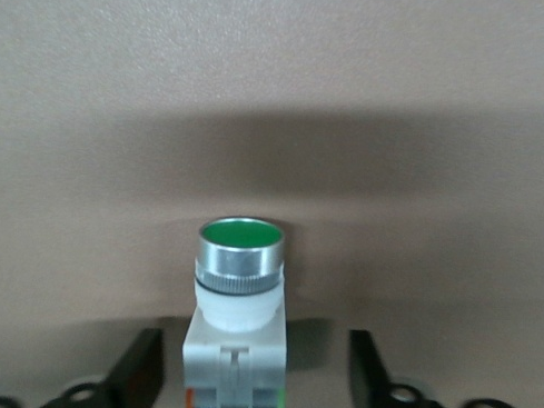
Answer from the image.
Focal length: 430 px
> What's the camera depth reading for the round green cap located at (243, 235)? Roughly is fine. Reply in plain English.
Roughly 6 inches from the viewpoint.
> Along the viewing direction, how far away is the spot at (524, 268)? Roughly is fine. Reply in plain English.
6 inches, roughly.
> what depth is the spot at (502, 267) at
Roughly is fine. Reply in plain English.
6 inches from the camera.
